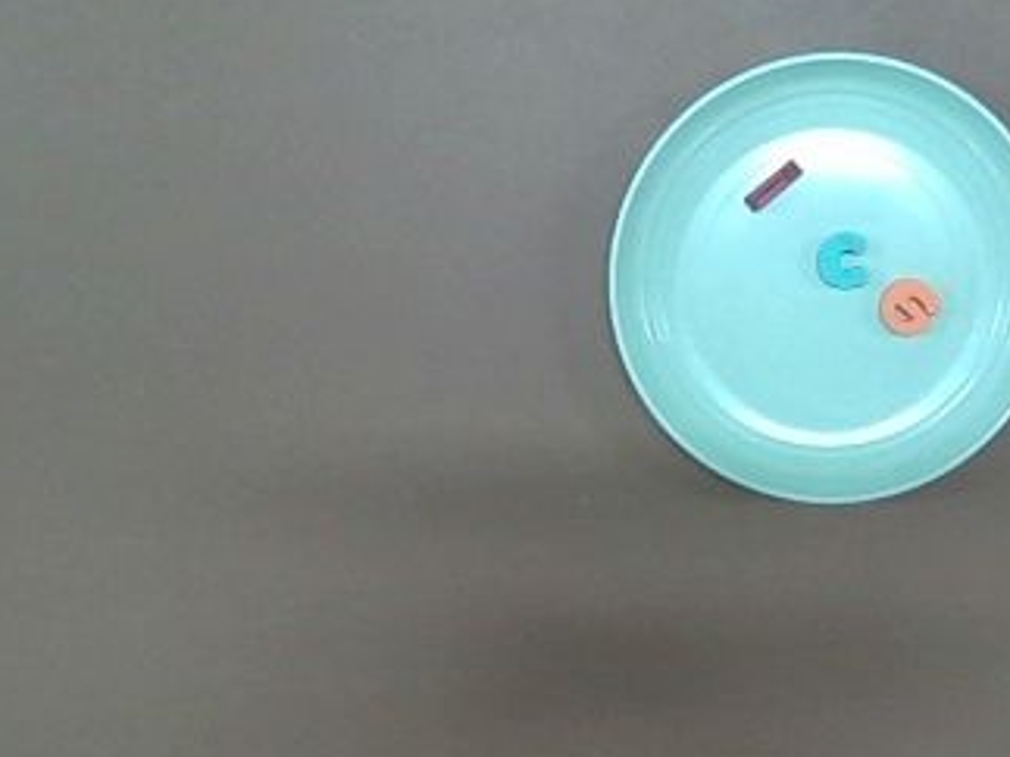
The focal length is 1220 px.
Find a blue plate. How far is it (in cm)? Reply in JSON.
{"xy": [833, 176], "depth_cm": 53.9}
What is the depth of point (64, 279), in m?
0.56
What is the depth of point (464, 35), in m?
0.54
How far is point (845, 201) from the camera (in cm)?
54.1
